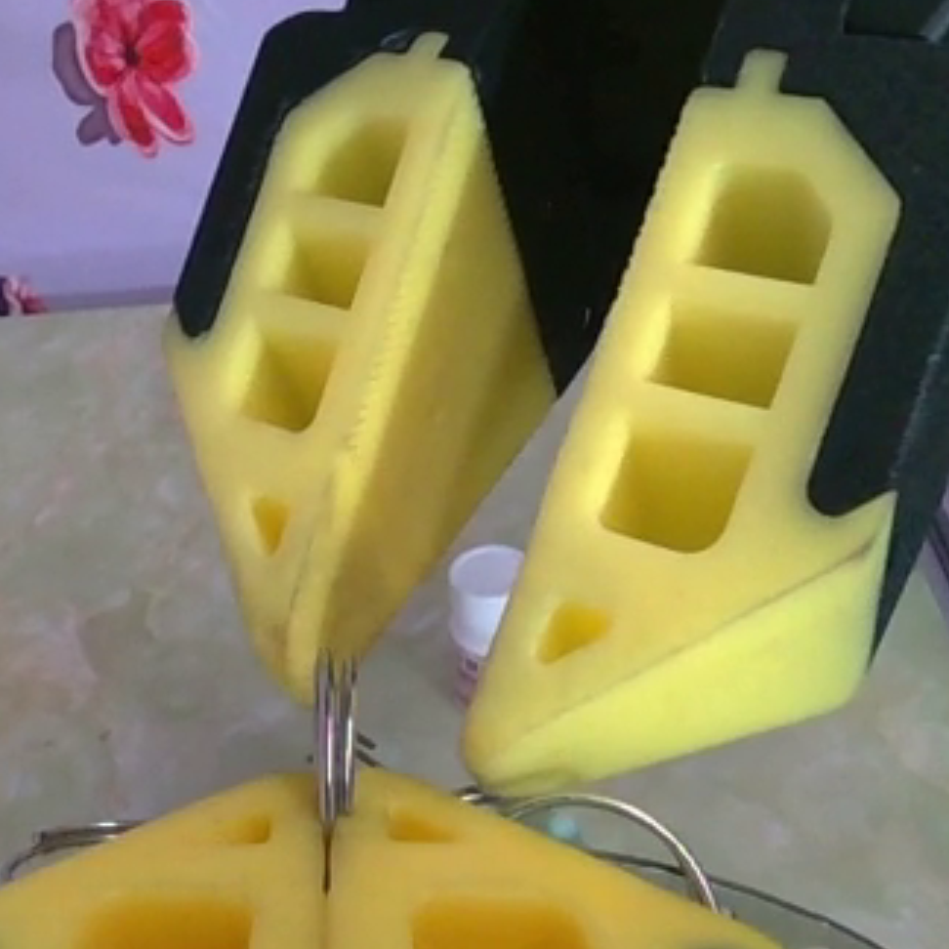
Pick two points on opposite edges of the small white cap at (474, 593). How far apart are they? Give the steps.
True span ≈ 3.1 cm
Edges: (456, 643), (492, 547)
Span in the image = √((492 - 456)² + (643 - 547)²) = 103 px
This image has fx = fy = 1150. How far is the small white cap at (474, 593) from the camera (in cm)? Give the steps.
Depth = focal length × true span / span in the image = 1150 × 3.1 / 103 = 34.6 cm
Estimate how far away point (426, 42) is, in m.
0.118
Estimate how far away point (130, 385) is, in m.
0.598
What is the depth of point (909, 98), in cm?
9.3
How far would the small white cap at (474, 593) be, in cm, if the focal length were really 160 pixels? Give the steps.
Depth = focal length × true span / span in the image = 160 × 3.1 / 103 = 4.8 cm
